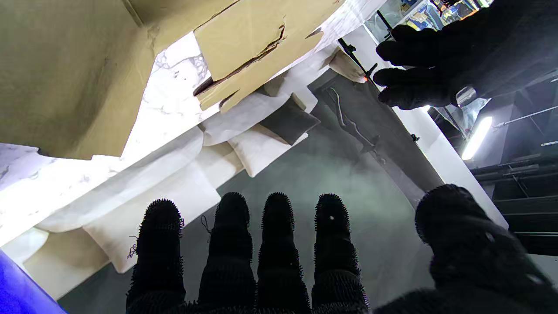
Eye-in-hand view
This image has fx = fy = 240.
Between pixel <176, 109> and pixel <39, 156>, the one more in the foreground is pixel <39, 156>.
Comparing pixel <186, 148> with pixel <395, 154>, the nearer to the camera is pixel <186, 148>.
Along the camera's viewing axis, pixel <304, 96> is 41.2in out.
Ranking pixel <196, 123> and pixel <112, 232> by depth, the farther comes out as pixel <112, 232>.
A string stretched from pixel <304, 96> to pixel <196, 123> would measure 26.4in.
